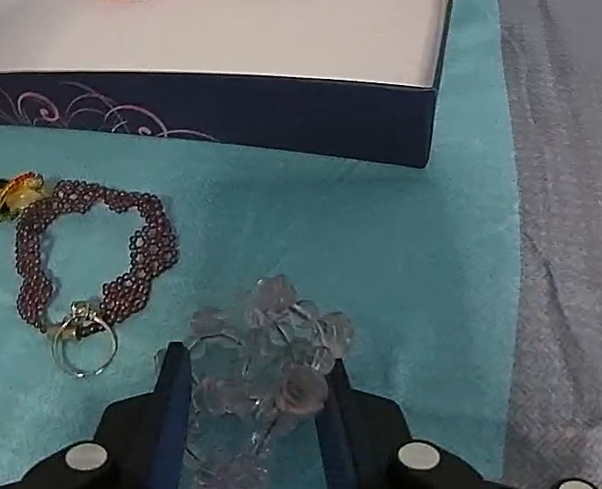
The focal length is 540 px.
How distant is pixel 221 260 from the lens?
15.5 cm

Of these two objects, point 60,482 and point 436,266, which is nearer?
point 60,482

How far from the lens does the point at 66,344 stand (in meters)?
0.14

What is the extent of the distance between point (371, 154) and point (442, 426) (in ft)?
0.30

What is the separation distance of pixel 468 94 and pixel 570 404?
123 millimetres

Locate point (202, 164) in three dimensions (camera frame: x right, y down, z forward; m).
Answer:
(-0.034, -0.028, 0.181)

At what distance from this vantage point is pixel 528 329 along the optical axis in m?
0.13

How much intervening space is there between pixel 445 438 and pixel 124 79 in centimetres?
15.0

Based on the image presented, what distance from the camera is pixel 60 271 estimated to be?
0.515 ft

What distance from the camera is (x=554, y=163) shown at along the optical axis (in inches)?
6.54

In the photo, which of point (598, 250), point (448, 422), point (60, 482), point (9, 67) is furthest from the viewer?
point (9, 67)

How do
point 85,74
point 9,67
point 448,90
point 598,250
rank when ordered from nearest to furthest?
1. point 598,250
2. point 85,74
3. point 448,90
4. point 9,67

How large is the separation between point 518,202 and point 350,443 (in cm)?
10.4

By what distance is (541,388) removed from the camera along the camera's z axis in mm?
119

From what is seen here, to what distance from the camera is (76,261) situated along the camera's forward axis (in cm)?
15.9

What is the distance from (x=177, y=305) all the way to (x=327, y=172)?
6.5cm

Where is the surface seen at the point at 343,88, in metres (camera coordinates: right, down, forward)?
(0.013, -0.046, 0.152)

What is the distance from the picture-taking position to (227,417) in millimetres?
113

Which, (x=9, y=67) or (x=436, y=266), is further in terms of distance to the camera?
(x=9, y=67)

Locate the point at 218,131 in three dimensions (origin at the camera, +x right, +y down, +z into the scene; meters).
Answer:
(-0.029, -0.040, 0.181)

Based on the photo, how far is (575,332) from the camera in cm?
12.7

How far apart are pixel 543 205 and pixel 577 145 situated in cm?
3.6

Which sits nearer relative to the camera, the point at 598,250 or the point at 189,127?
the point at 598,250
